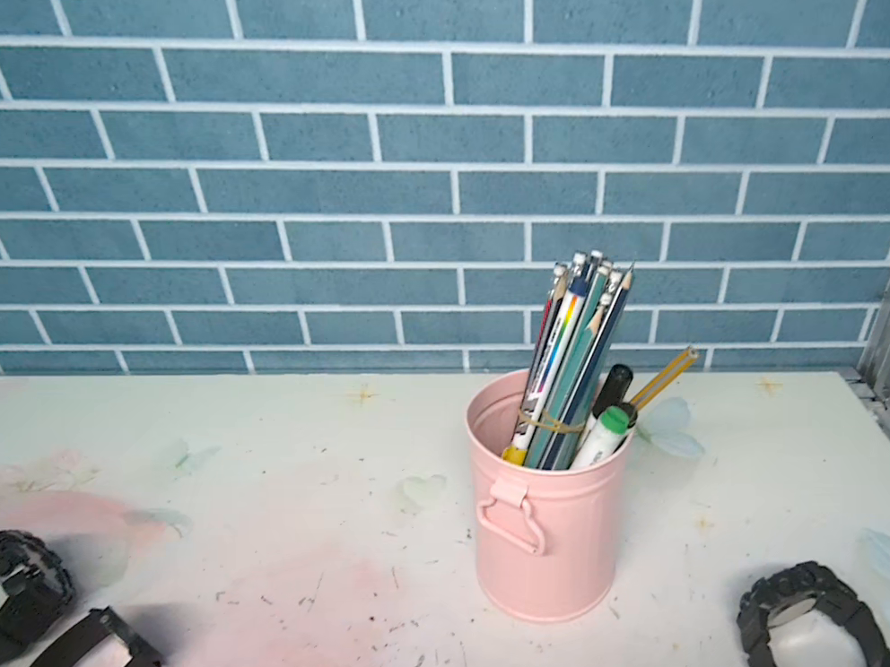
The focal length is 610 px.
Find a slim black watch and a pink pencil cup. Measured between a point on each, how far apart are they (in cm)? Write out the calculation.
Slim black watch: at (13, 561), depth ≈ 34.5 cm
Pink pencil cup: at (545, 513), depth ≈ 32.5 cm
Difference in the image plane ≈ 30.5 cm
Depth difference = 34.5 - 32.5 = 2.0 cm
Total distance = √(difference in the image plane² + depth difference²) = √(30.5² + 2.0²) = 30.6 cm
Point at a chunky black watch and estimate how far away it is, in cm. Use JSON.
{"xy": [803, 587], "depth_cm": 34.5}
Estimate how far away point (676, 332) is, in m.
0.618
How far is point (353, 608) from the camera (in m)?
0.382
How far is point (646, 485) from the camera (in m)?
0.477
